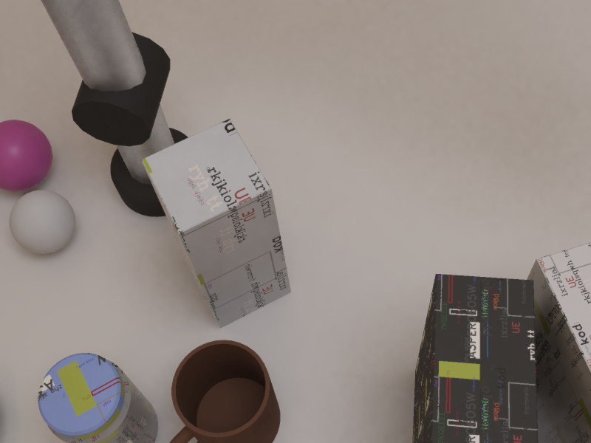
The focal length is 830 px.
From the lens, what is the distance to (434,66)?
82.7 cm

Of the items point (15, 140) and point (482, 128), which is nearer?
point (15, 140)

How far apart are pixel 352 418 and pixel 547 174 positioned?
0.29 meters

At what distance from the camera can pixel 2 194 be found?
0.79 meters

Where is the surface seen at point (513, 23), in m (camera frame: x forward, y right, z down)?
(0.844, 0.220, -0.201)

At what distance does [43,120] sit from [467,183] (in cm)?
41.8

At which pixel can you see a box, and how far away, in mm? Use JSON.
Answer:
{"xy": [222, 220], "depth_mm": 564}

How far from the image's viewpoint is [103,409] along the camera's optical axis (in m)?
0.57

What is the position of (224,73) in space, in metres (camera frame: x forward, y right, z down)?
(0.840, -0.072, -0.149)

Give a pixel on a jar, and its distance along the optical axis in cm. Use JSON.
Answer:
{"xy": [94, 403], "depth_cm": 57.4}

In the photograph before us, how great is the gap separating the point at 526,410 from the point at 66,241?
1.442 ft

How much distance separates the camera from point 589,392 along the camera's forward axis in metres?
0.49

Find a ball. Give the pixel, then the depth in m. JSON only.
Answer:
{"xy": [23, 156], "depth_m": 0.743}

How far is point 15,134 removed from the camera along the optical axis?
29.31 inches

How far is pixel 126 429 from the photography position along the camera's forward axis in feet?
1.97

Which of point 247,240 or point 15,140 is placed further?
point 15,140

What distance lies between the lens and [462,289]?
0.50 meters

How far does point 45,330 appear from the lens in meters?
0.73

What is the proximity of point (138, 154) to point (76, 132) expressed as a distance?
0.15m
